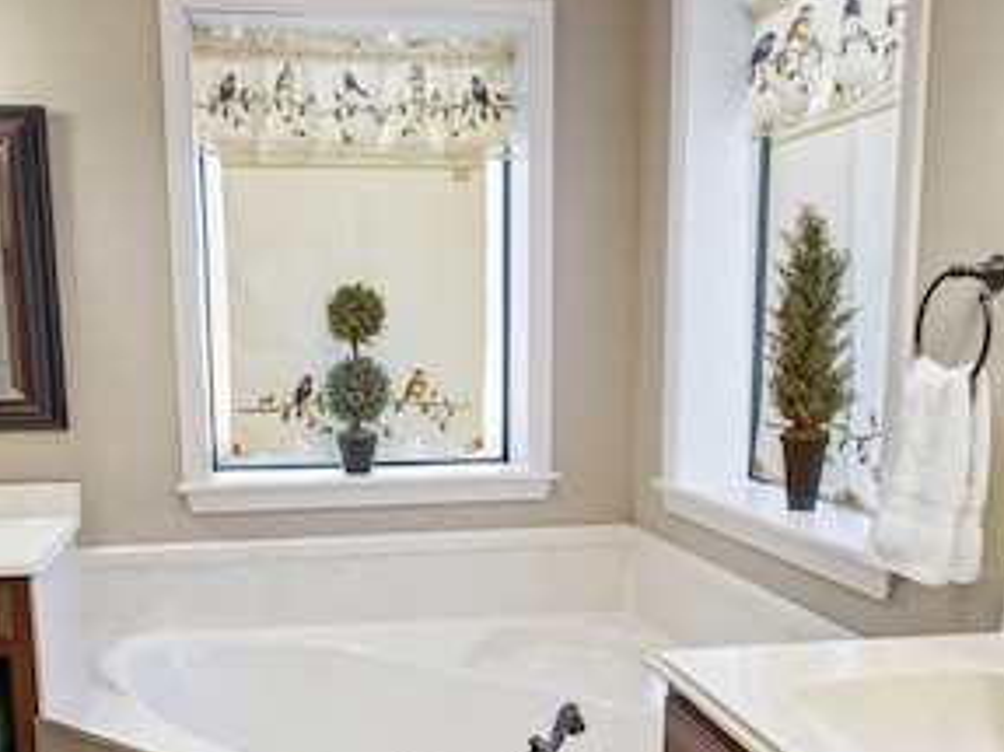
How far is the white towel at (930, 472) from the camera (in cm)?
157.4
